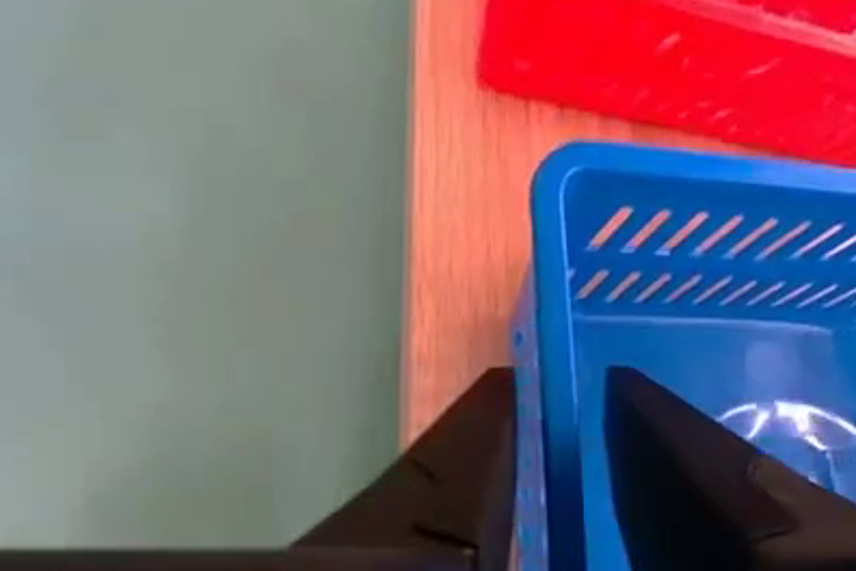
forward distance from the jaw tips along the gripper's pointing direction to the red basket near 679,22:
4.7 centimetres
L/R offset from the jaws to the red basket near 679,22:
2.2 centimetres to the right
